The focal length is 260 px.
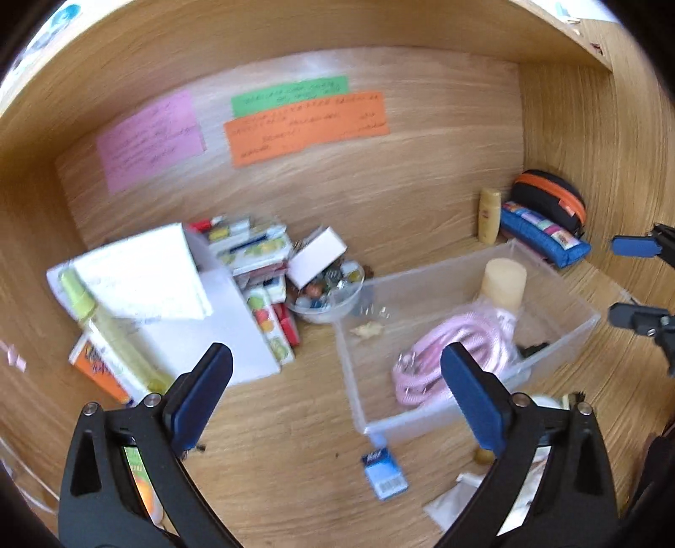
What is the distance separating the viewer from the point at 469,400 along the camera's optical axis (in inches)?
3.06

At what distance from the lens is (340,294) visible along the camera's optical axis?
283mm

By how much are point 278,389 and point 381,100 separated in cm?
38.5

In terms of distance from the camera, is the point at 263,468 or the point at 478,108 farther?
the point at 478,108

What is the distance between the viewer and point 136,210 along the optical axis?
0.844ft

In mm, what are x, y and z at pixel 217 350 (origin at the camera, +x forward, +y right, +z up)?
(96, -50, -32)

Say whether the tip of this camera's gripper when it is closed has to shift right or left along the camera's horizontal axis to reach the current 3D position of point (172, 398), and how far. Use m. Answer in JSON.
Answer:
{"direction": "left", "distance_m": 0.054}

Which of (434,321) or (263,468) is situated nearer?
(263,468)

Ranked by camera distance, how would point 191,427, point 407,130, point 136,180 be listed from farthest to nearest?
1. point 407,130
2. point 136,180
3. point 191,427

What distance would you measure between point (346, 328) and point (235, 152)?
258 mm

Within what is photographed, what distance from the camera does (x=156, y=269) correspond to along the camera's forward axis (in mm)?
148

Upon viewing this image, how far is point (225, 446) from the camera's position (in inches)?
8.32

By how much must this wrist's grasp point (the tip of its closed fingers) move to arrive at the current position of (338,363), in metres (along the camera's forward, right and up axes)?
(0.157, 0.002, -0.070)

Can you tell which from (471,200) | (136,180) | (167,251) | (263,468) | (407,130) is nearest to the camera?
(167,251)

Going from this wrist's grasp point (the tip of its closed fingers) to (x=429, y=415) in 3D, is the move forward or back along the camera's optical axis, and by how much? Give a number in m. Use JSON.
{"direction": "forward", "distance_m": 0.023}

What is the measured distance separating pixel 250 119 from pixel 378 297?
0.858 ft

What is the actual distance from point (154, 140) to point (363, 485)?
425 millimetres

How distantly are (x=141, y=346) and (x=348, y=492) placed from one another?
25.5 cm

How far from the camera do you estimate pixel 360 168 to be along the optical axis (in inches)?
13.09

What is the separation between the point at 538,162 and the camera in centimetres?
36.2

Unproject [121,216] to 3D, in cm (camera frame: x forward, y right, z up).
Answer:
(25.1, -28.9, 7.5)

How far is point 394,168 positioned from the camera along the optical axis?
346mm

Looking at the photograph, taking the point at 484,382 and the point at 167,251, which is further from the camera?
the point at 167,251

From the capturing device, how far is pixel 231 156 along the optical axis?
27.4 centimetres

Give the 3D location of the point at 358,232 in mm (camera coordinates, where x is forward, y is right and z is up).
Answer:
(378, 31, 60)

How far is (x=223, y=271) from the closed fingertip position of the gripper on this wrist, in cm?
12.4

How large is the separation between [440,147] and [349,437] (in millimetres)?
406
